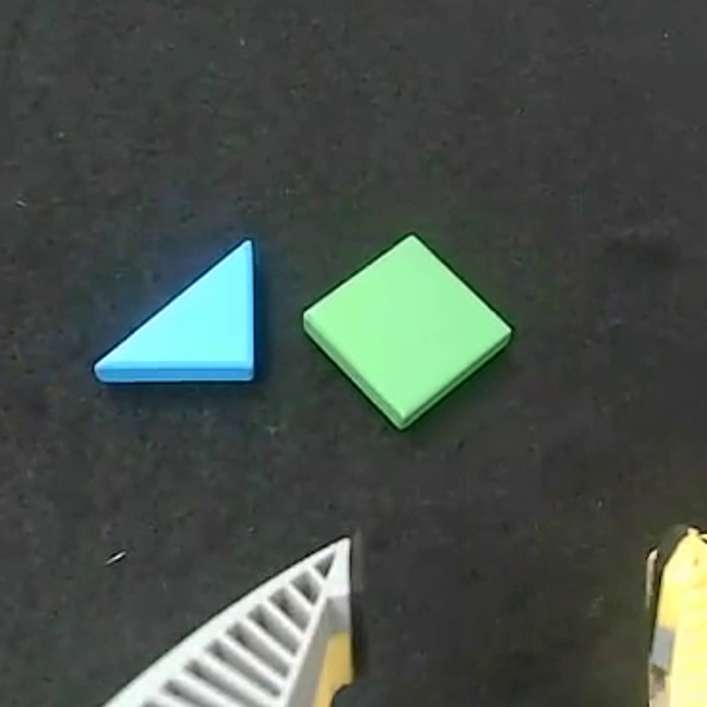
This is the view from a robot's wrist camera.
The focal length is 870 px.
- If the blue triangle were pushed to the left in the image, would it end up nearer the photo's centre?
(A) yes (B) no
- B
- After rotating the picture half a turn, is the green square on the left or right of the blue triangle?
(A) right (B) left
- B
